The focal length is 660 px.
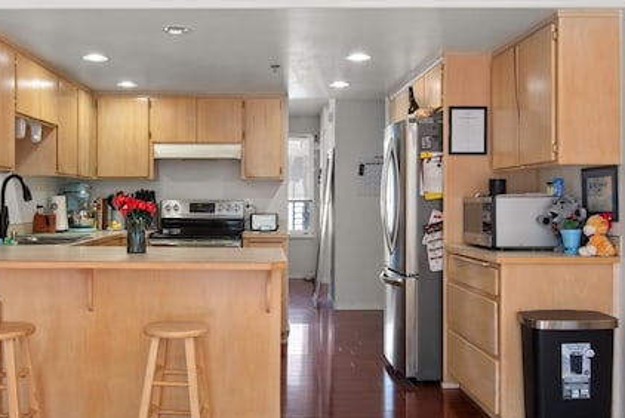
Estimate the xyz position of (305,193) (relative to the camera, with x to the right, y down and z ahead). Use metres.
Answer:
(-0.10, -0.22, 9.57)

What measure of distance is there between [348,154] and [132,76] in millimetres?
2795

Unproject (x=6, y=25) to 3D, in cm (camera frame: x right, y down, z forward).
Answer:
(-163, -98, 347)

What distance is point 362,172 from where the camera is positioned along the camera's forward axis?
23.6 feet

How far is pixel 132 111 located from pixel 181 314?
3.10 m

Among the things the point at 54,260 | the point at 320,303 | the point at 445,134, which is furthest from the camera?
the point at 320,303

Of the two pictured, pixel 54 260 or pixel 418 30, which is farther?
pixel 418 30

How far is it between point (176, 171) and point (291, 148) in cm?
342

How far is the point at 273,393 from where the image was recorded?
326cm

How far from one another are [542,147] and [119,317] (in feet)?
7.61

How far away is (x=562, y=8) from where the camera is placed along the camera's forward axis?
335cm

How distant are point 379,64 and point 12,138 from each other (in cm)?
249

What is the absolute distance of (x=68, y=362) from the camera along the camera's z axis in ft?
10.6

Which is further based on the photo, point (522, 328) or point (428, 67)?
point (428, 67)

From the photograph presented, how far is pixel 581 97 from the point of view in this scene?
3378 millimetres

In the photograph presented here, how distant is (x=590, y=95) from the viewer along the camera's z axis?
338 centimetres

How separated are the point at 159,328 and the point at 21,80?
2097 mm

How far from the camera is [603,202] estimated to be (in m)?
3.46

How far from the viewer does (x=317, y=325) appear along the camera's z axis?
6.29 metres

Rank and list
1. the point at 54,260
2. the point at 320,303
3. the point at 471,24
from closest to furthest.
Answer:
the point at 54,260, the point at 471,24, the point at 320,303

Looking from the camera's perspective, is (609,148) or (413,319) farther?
(413,319)

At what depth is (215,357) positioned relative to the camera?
325 centimetres

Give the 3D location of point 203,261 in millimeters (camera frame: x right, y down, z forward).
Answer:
(-494, 238, 2984)
